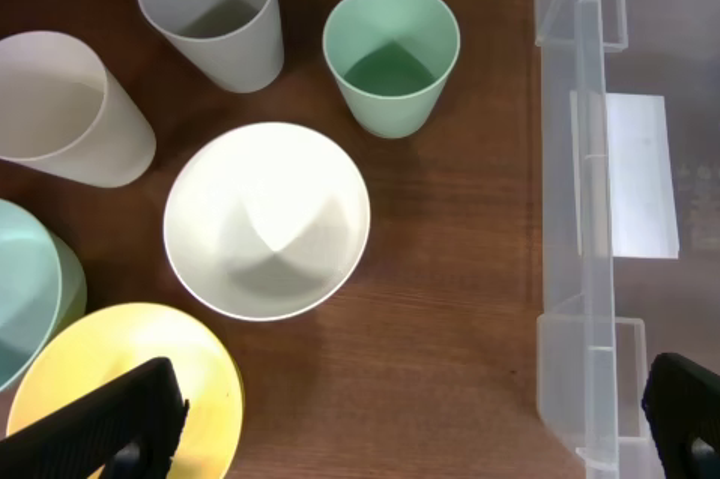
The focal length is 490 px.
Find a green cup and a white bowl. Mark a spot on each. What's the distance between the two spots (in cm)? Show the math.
Green cup: at (393, 36), depth: about 33.0 cm
White bowl: at (269, 209), depth: about 33.1 cm
Difference in the image plane: about 14.4 cm
Depth difference = 33.1 - 33.0 = 0.1 cm
Straight-line distance = sqrt(difference in the image plane^2 + depth difference^2) = sqrt(14.4^2 + 0.1^2) = 14.4 cm
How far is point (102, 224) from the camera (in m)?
0.327
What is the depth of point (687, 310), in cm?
33.3
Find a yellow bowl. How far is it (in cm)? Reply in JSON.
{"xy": [133, 334], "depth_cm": 28.7}
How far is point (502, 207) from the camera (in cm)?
34.6
